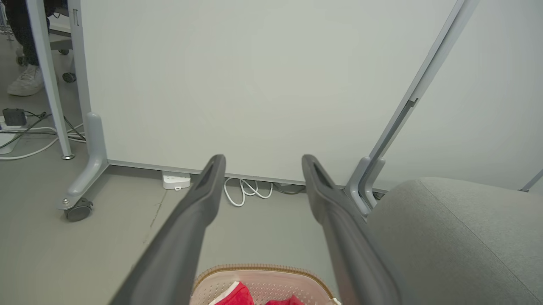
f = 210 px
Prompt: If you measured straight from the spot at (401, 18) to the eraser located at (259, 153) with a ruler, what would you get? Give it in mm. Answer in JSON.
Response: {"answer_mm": null}

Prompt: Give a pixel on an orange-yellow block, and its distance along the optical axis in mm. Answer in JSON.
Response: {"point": null, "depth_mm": null}

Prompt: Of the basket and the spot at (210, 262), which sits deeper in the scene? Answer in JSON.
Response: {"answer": "spot at (210, 262)"}

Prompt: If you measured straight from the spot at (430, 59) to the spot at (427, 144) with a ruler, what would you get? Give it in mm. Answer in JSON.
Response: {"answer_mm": 362}

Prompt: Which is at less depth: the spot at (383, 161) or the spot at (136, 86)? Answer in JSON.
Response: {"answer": "spot at (136, 86)"}

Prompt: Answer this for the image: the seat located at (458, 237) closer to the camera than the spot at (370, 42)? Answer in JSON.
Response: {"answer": true}

